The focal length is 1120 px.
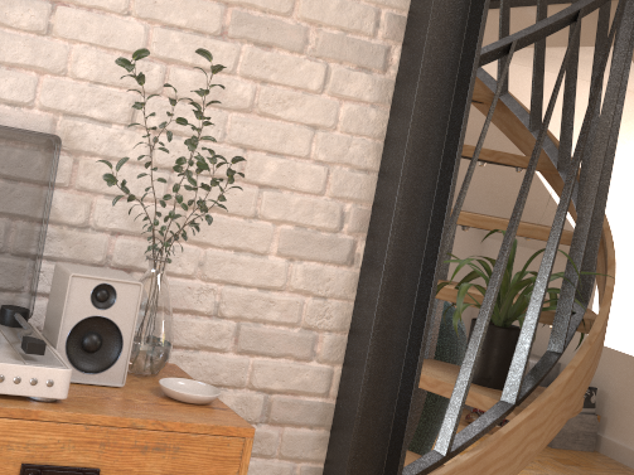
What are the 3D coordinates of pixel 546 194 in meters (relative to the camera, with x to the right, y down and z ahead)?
(1.40, -0.27, 7.01)

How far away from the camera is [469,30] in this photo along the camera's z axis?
2.44 m

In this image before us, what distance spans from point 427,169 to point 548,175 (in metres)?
1.80

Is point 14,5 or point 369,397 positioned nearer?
point 14,5

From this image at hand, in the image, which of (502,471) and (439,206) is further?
(502,471)

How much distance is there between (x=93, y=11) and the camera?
2.13 m

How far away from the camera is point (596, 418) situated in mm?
6949

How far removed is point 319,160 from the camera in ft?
7.84

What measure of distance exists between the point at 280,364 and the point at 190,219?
1.24ft

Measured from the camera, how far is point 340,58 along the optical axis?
237cm

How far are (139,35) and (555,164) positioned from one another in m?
2.18

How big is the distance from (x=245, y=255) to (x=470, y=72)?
0.62 m

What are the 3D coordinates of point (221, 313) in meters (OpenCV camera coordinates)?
(-0.20, 0.16, 2.34)

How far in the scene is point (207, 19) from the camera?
2233 millimetres

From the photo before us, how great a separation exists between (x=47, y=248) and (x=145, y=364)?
31 centimetres

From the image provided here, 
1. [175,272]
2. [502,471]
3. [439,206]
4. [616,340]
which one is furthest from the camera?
[616,340]

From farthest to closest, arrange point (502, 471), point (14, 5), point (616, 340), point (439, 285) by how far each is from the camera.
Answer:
1. point (616, 340)
2. point (439, 285)
3. point (502, 471)
4. point (14, 5)

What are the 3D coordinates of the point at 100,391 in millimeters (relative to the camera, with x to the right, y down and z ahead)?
(-373, 264, 1931)

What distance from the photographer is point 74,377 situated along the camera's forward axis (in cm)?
194

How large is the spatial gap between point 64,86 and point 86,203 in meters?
0.24

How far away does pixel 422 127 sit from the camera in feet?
8.00

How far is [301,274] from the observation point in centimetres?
241
